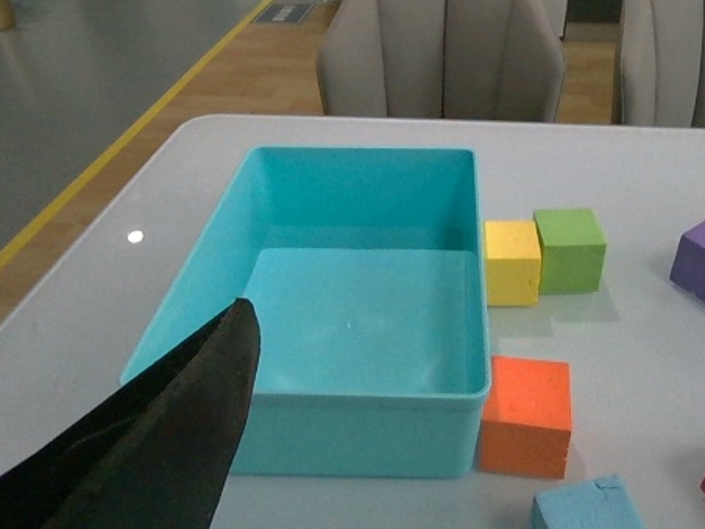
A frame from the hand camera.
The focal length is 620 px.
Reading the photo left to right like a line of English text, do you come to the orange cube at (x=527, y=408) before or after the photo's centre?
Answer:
after
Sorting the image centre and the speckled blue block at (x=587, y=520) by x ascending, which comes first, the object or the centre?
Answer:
the centre
